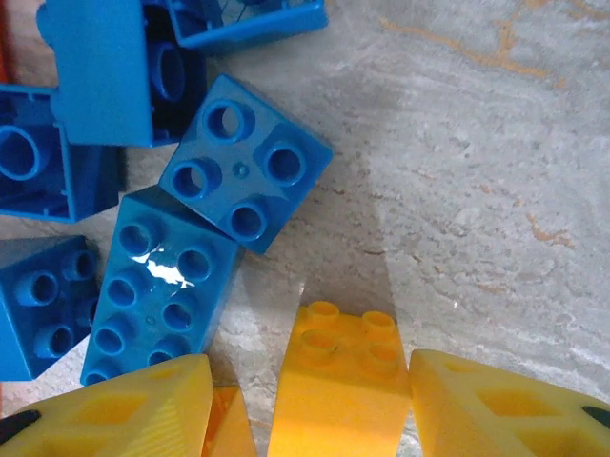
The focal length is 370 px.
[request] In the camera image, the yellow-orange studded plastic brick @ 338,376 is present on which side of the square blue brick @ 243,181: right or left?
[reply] right
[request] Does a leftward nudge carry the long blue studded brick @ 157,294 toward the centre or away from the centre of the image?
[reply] away from the centre
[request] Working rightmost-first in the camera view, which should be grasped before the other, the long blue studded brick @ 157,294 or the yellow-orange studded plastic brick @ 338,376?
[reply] the yellow-orange studded plastic brick
